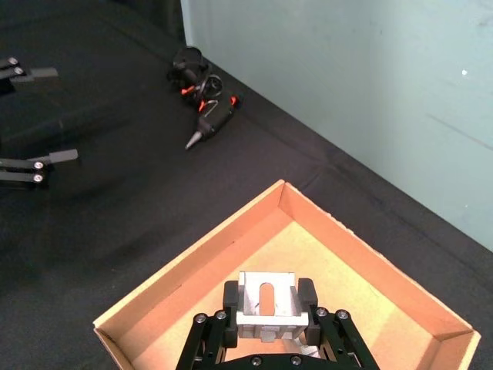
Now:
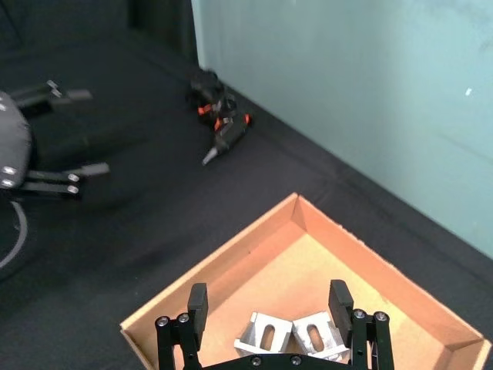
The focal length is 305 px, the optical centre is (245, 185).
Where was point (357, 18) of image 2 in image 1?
out of view
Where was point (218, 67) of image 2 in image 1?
[205, 45]
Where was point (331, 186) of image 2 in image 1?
[321, 171]
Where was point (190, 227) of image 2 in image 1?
[172, 215]
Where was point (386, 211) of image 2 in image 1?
[377, 198]
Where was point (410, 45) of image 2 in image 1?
[406, 22]
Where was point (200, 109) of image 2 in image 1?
[183, 89]
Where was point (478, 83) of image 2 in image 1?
[474, 64]
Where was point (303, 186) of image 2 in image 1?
[292, 171]
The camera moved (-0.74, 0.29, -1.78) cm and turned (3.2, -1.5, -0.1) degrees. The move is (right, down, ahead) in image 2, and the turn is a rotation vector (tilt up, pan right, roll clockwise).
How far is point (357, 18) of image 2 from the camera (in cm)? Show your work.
In image 1: out of view, so can't triangulate
Depth by eye: about 58.4 cm
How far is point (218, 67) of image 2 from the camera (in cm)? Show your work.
In image 1: (205, 45)
Lens distortion: small
Corrected for the turn = (205, 45) rotated by (-3.2, 1.5, 0.1) degrees = (214, 65)
Shift in x = 214 - 218 = -4 px, too small to triangulate
Depth by eye: about 100.8 cm
